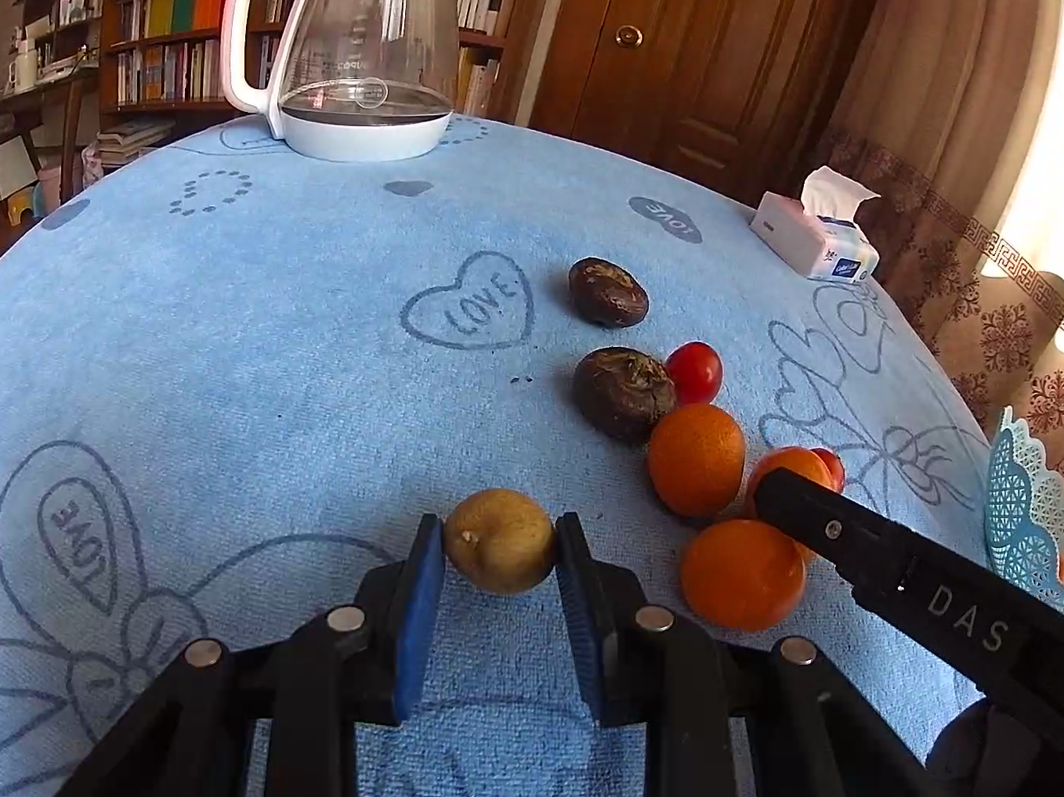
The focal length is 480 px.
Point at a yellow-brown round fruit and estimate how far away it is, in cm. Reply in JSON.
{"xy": [500, 541], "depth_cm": 10.8}
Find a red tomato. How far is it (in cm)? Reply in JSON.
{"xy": [695, 371], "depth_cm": 18.9}
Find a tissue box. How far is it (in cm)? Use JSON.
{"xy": [814, 239], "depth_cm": 35.1}
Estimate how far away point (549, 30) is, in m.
1.033
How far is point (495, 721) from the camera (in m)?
0.104
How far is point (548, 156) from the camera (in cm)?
40.1
